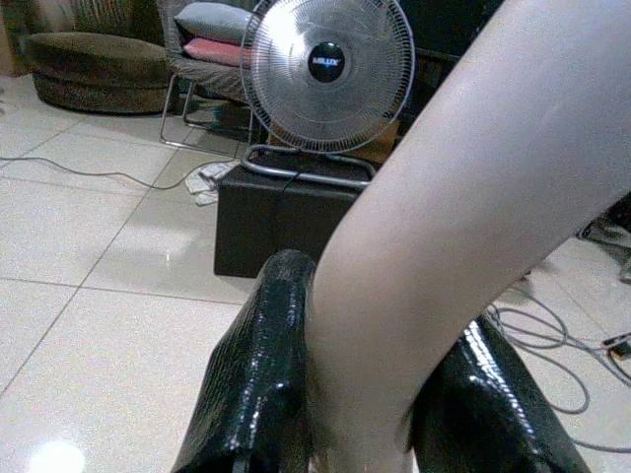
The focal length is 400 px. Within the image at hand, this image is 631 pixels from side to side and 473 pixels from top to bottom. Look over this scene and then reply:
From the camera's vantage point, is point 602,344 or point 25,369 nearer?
point 25,369

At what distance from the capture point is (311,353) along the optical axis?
64 millimetres

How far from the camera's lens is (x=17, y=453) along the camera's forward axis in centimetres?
65.6

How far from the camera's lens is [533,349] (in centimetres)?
109.6

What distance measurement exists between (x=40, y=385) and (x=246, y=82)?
0.788 metres

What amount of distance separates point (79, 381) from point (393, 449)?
35.03 inches

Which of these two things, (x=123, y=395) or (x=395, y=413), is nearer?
(x=395, y=413)

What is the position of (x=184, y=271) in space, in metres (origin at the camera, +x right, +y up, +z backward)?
(-0.357, -0.109, -1.090)

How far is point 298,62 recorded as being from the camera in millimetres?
965

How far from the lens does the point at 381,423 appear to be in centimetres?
6.3

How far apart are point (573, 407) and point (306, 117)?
3.118ft

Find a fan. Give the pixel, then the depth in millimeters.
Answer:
(325, 61), 947 millimeters

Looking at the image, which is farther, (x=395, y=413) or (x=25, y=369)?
(x=25, y=369)

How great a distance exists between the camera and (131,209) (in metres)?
1.300

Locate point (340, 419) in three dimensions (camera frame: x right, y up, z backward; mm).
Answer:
(4, -30, -63)

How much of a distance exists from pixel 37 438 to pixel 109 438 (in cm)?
11.3

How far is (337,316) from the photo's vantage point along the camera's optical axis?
0.196 feet

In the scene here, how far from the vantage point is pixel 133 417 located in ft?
2.418
